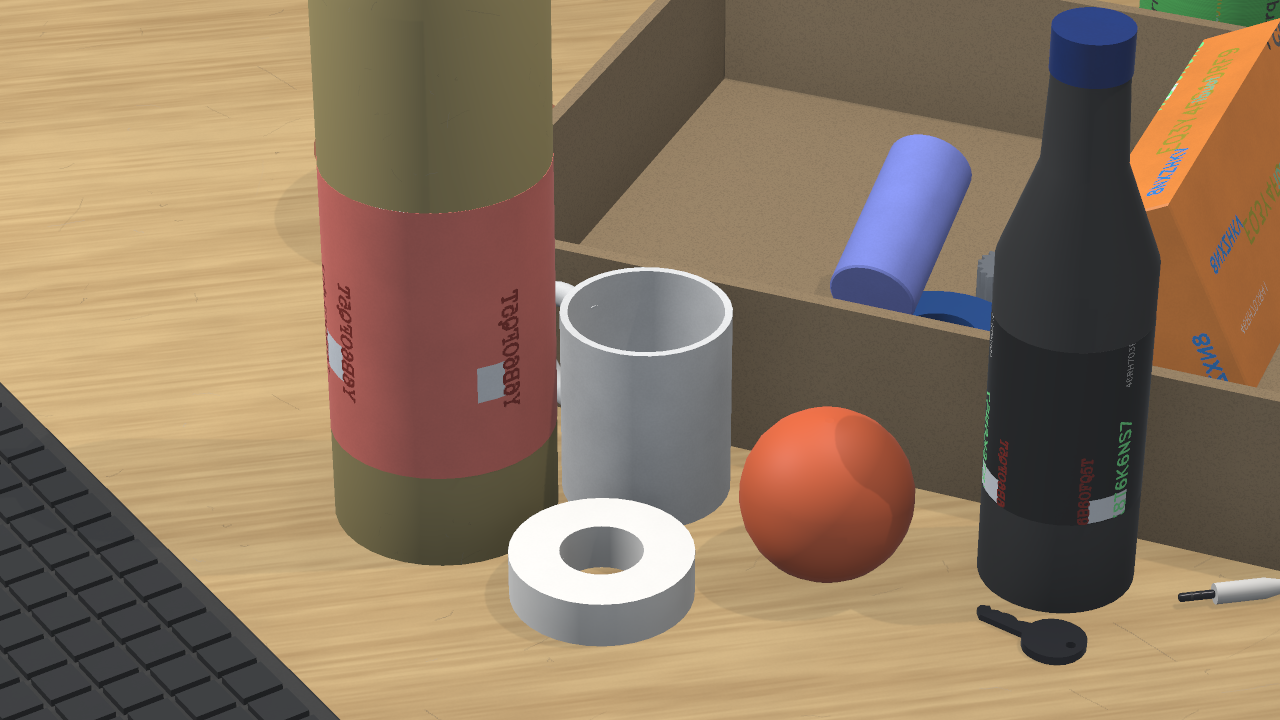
How far off is the box at x=1217, y=208 from whoever took this picture?
[A] 1.47 metres
[B] 2.45 metres
A
How far off is the plug at x=1236, y=591 from whoever took this picture?
[A] 2.78 metres
[B] 1.37 metres
B
How far off is pixel x=581, y=241 from whoever took this picture?
[A] 3.45 metres
[B] 1.60 metres
B
How far off is pixel x=143, y=616 from whoever took this picture?
[A] 1.34 metres
[B] 0.91 metres
A
How far off is the ball at x=827, y=494 from whoever took this picture?
[A] 1.34 metres
[B] 0.32 metres
[C] 0.66 metres
A
How far off is pixel x=1046, y=538 from whoever took this picture?
[A] 0.77 metres
[B] 2.37 metres
[C] 1.35 metres
C
distance camera pixel x=1191, y=567
[A] 1.97 metres
[B] 1.39 metres
B
What's the camera's distance to pixel x=639, y=289?
[A] 2.11 metres
[B] 1.43 metres
[C] 3.12 metres
B
